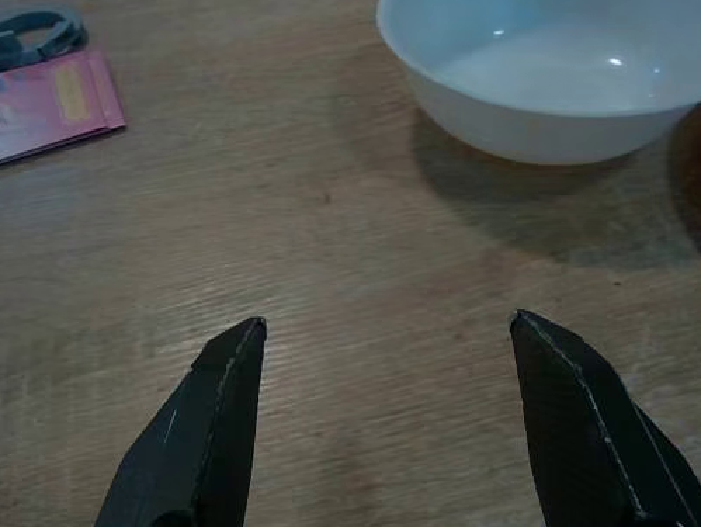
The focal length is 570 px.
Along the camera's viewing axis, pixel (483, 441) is 16.8 cm out.
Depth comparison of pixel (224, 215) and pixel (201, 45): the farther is pixel (201, 45).
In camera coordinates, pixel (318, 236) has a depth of 22.3 cm.
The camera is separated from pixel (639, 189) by 23.2 cm.
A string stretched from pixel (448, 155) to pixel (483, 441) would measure 13.0 cm.
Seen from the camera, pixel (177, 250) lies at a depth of 22.0 cm.
